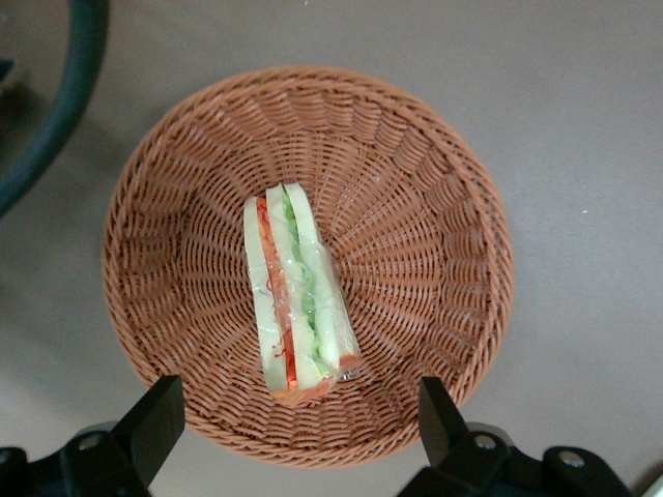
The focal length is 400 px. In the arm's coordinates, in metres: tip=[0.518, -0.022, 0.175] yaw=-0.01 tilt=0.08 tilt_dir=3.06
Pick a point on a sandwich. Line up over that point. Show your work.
Sandwich: pixel (294, 300)
Spot straight below the gripper: (322, 326)
Offset right in the picture ≈ -0.018 m
Offset up in the picture ≈ 0.011 m
Picture right, in the arm's axes = (cos(yaw), sin(yaw)) = (cos(-0.01), sin(-0.01)) = (1.000, -0.010)
Picture up, in the arm's axes = (-sin(yaw), cos(yaw)) = (0.010, 1.000)
Move = offset right * picture right + offset up * picture up = -0.018 * (1.000, -0.010) + 0.011 * (0.010, 1.000) = (-0.018, 0.011) m
Goal = tip + move = (0.518, -0.022) + (-0.018, 0.011) = (0.500, -0.011) m
Distance to move = sqrt((-0.018)^2 + 0.011^2) = 0.021 m
Lined up before moving (within 0.02 m)? 0.021 >= 0.02, so no
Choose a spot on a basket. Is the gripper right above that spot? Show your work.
Basket: pixel (414, 207)
Spot straight below the gripper: (322, 326)
Offset right in the picture ≈ 0.062 m
Offset up in the picture ≈ 0.063 m
Picture right, in the arm's axes = (cos(yaw), sin(yaw)) = (cos(-0.01), sin(-0.01)) = (1.000, -0.010)
Picture up, in the arm's axes = (-sin(yaw), cos(yaw)) = (0.010, 1.000)
Move = offset right * picture right + offset up * picture up = 0.062 * (1.000, -0.010) + 0.063 * (0.010, 1.000) = (0.063, 0.062) m
Goal = tip + move = (0.518, -0.022) + (0.063, 0.062) = (0.581, 0.040) m
Distance to move = sqrt(0.063^2 + 0.062^2) = 0.088 m
Lined up (within 0.02 m)? 0.088 >= 0.02, so no
